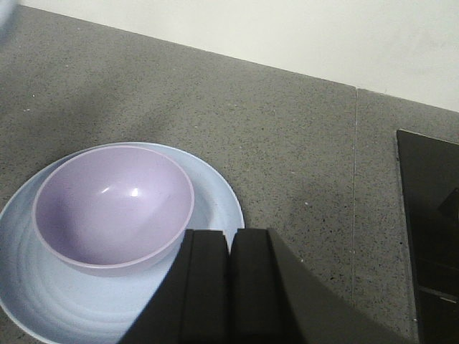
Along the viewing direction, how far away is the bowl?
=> 13.8 inches
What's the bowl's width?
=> 5.0 inches
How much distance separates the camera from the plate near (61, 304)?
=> 11.4 inches
